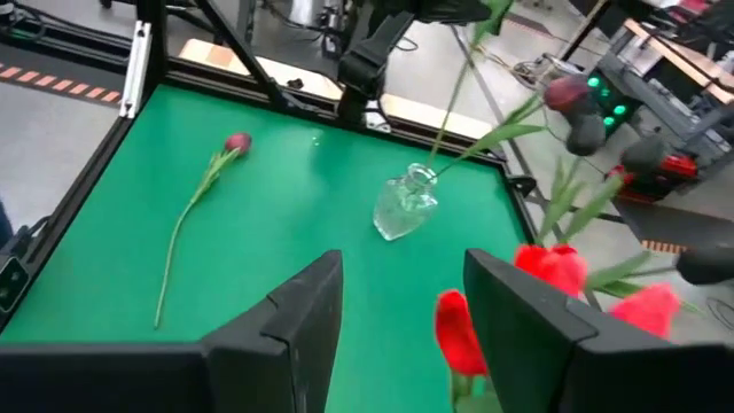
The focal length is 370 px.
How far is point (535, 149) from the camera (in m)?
2.780
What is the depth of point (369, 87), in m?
0.688
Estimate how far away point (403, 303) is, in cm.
52.9
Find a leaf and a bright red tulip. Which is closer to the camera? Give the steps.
Leaf: at (602, 280), depth ≈ 36.2 cm
Bright red tulip: at (462, 355), depth ≈ 18.9 cm
Depths: 18.9 < 36.2
Closer: bright red tulip
